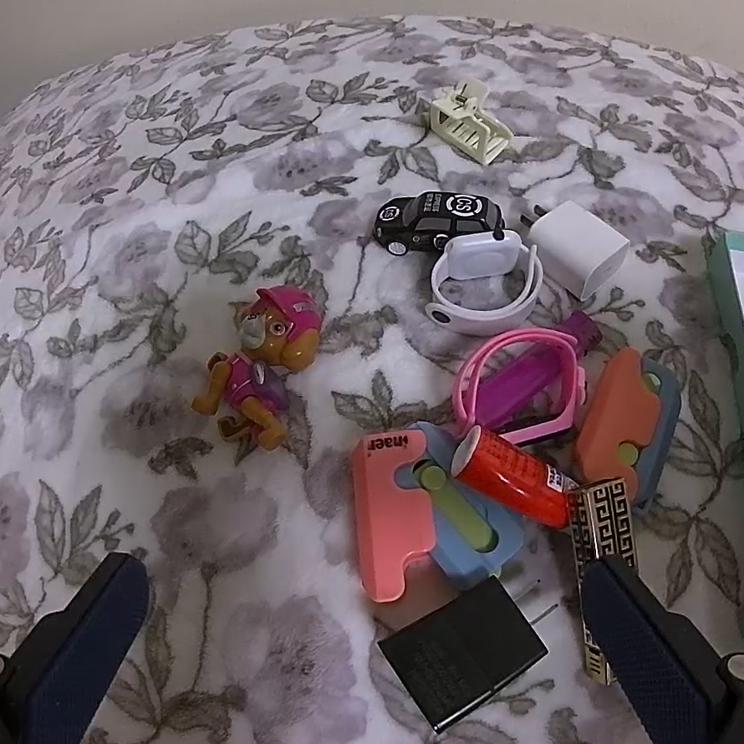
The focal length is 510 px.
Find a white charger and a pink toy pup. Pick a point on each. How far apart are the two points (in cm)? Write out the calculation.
White charger: at (579, 250), depth ≈ 23.5 cm
Pink toy pup: at (277, 329), depth ≈ 23.9 cm
Difference in the image plane ≈ 15.6 cm
Depth difference = 23.9 − 23.5 = 0.4 cm
Total distance = √(difference in the image plane² + depth difference²) = √(15.6² + 0.4²) = 15.6 cm
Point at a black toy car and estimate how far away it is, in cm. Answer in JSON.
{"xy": [426, 220], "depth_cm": 26.0}
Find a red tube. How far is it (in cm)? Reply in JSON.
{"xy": [491, 465], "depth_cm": 18.5}
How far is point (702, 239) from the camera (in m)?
0.255
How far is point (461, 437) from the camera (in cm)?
21.4
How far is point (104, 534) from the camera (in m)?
0.238
